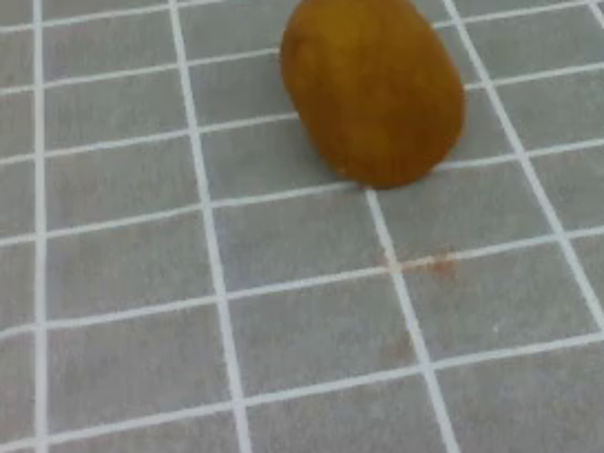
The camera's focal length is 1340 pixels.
The fruit at [372, 80] has a depth from the camera of 39.7cm.
The camera sees the spot at [118, 295] at a depth of 38.6cm.
In the depth comparison of the spot at [244, 124] and the spot at [339, 412], the closer one is the spot at [339, 412].
The distance from the camera to the spot at [496, 385] is 35.7cm.
